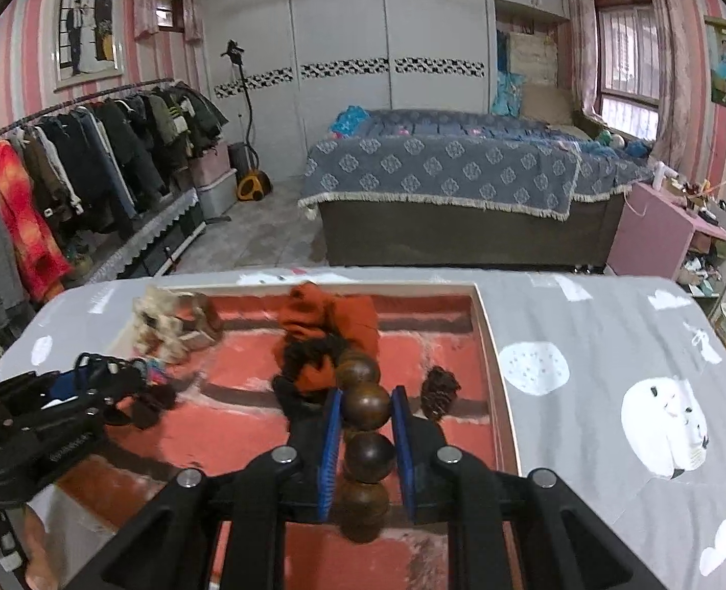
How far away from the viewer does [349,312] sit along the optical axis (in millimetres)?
228

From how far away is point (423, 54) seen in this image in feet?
7.964

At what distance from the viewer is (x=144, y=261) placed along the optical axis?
1.653 metres

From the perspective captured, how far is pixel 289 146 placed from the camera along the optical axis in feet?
10.099

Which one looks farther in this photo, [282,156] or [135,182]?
[282,156]

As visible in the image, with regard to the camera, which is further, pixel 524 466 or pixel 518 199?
pixel 518 199

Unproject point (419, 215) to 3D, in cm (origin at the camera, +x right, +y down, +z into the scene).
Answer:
(26.4, -37.4, 142.7)

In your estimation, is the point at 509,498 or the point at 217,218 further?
the point at 217,218

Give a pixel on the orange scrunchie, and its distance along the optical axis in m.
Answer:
(333, 315), 0.228 m

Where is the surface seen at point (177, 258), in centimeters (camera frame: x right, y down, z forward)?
(-137.0, -28.9, 202.7)

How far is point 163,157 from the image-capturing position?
1.619m

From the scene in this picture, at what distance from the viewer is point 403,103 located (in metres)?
2.773

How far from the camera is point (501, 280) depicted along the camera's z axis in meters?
0.312

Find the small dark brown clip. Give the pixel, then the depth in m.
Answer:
[440,386], 0.195 m

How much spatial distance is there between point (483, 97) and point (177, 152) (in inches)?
112.72

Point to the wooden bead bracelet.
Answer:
[364, 407]

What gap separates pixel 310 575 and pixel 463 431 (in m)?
0.132

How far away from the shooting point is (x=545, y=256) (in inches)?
59.66

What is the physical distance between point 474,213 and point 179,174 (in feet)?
7.485

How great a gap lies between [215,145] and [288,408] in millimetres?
2692
